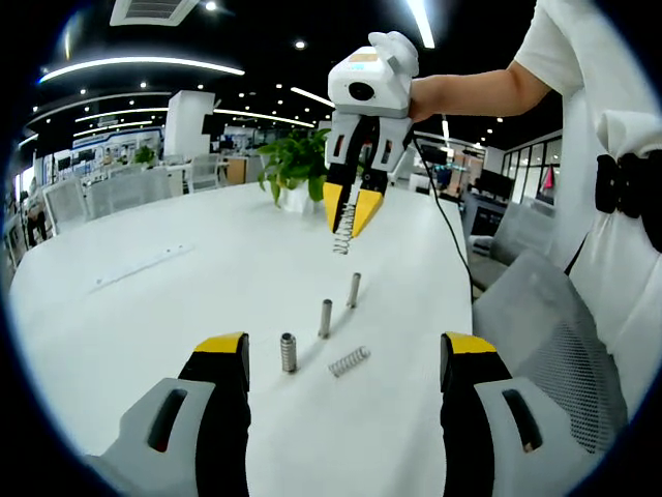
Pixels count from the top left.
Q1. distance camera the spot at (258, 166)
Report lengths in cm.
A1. 430.8

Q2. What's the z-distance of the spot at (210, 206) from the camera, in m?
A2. 0.720

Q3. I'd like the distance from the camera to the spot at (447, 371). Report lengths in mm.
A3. 78

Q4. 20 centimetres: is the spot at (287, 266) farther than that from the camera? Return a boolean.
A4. True

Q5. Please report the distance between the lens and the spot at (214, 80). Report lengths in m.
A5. 3.615

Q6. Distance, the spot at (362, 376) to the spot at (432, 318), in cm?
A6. 16.8

